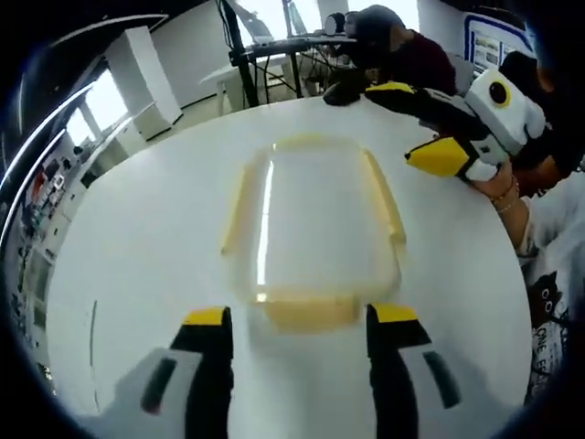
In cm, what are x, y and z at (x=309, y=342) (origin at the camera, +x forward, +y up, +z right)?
(11.2, -8.5, 0.8)

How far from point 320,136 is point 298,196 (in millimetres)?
116

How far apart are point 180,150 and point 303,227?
1.070ft

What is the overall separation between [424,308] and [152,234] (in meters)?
0.30

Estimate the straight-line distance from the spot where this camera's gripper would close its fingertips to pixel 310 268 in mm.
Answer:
28

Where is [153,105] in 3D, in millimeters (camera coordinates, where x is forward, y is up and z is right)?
(2286, 2042, -2610)

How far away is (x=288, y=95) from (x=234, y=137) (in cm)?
248.6

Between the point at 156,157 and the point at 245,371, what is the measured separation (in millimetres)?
453

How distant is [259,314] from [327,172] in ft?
0.51

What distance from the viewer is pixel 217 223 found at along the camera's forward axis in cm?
18.9

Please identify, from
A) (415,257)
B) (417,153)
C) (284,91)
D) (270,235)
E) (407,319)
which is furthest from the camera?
(284,91)

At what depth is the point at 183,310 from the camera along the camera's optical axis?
0.14 m

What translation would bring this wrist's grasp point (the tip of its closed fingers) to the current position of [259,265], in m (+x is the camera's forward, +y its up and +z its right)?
(0.029, 0.012, -0.029)

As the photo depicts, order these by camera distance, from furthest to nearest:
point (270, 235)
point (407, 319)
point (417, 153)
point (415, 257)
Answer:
point (270, 235)
point (415, 257)
point (417, 153)
point (407, 319)

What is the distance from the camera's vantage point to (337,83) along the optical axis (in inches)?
12.70

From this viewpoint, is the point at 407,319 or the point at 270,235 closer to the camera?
the point at 407,319

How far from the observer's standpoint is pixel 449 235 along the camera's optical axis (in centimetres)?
13.6

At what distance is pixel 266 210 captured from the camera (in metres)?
0.19

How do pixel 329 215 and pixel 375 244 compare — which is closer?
pixel 375 244

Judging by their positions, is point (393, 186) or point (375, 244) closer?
point (375, 244)

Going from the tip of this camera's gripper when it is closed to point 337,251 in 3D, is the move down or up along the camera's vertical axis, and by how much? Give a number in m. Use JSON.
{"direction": "up", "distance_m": 0.024}

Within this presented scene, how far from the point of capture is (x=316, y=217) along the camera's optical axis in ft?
0.57

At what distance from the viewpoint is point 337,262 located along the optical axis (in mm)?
145

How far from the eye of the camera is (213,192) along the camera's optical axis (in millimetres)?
220

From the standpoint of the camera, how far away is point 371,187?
0.18 meters

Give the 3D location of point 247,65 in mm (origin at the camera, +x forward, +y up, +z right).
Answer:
(454, 486, -160)

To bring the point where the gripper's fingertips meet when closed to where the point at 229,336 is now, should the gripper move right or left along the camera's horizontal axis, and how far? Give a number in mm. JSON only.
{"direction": "left", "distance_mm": 33}
